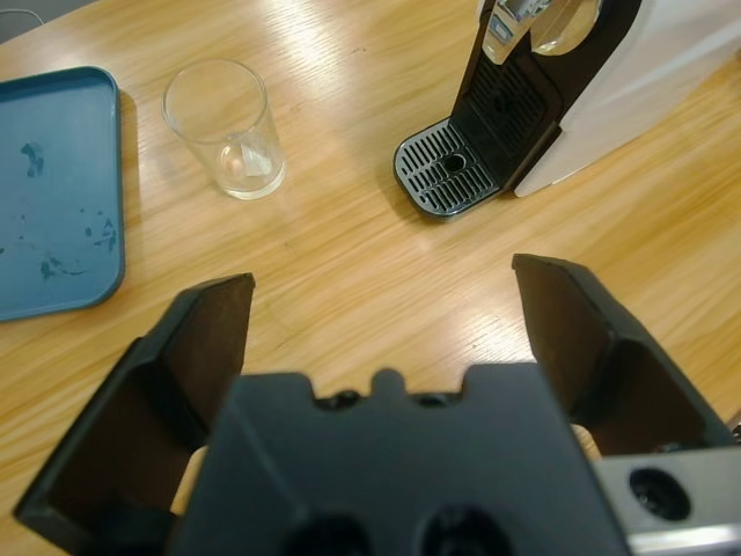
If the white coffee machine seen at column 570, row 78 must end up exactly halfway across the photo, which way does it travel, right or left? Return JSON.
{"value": "left"}

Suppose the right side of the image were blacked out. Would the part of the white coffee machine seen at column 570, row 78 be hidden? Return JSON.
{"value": "yes"}

